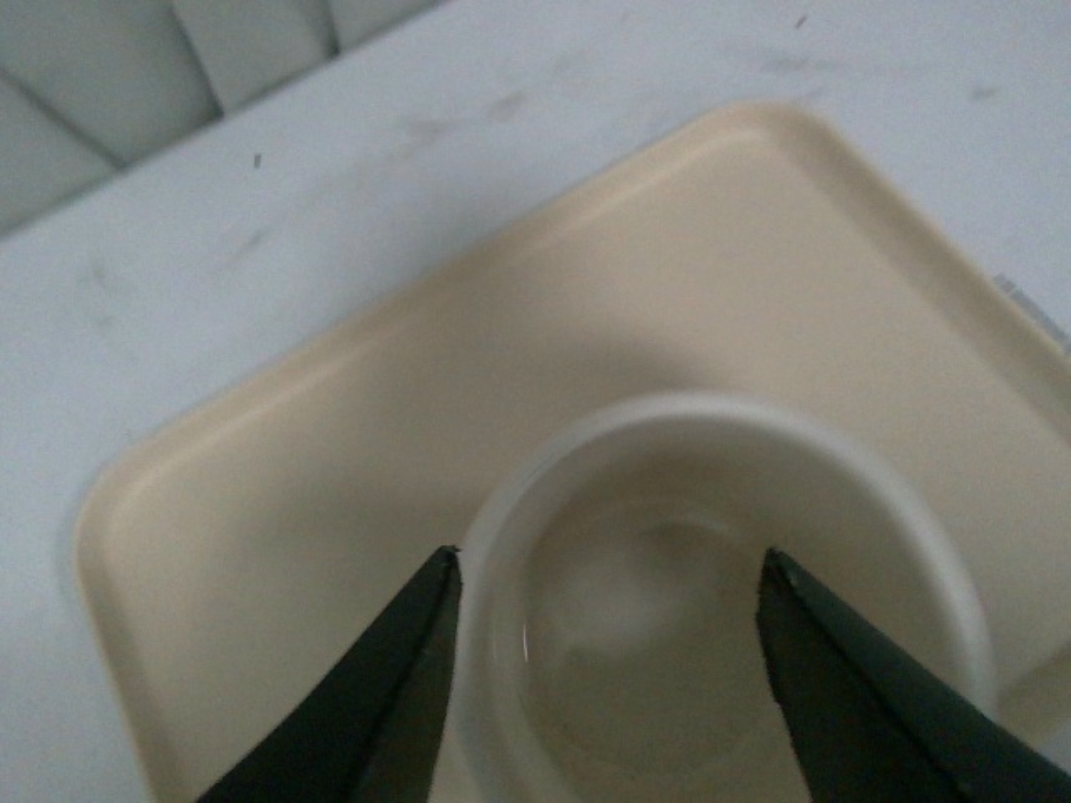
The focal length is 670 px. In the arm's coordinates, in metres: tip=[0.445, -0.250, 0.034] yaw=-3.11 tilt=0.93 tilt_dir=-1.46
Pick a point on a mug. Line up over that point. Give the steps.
Mug: at (671, 654)
Going straight down, the gripper lands at: (592, 621)
Offset right in the image ~ 0.022 m
Offset up in the image ~ -0.010 m
Image right, in the arm's axes = (cos(yaw), sin(yaw)) = (cos(-3.11), sin(-3.11)) = (-1.000, -0.032)
Image up, in the arm's axes = (-sin(yaw), cos(yaw)) = (0.032, -1.000)
Move = offset right * image right + offset up * image up = 0.022 * (-1.000, -0.032) + (-0.010) * (0.032, -1.000) = (-0.022, 0.009) m
Target = tip + move = (0.445, -0.250) + (-0.022, 0.009) = (0.423, -0.241) m
Distance to move = sqrt((-0.022)**2 + 0.009**2) = 0.024 m
Lined up to begin with (within 0.02 m)? 0.024 >= 0.02, so no
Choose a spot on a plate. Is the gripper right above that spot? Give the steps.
Plate: at (317, 437)
Going straight down, the gripper lands at: (592, 621)
Offset right in the image ~ -0.093 m
Offset up in the image ~ 0.059 m
Image right, in the arm's axes = (cos(yaw), sin(yaw)) = (cos(-3.11), sin(-3.11)) = (-1.000, -0.032)
Image up, in the arm's axes = (-sin(yaw), cos(yaw)) = (0.032, -1.000)
Move = offset right * image right + offset up * image up = -0.093 * (-1.000, -0.032) + 0.059 * (0.032, -1.000) = (0.095, -0.056) m
Target = tip + move = (0.445, -0.250) + (0.095, -0.056) = (0.540, -0.306) m
Distance to move = sqrt(0.095**2 + (-0.056)**2) = 0.110 m
Lined up (within 0.02 m)? 0.110 >= 0.02, so no
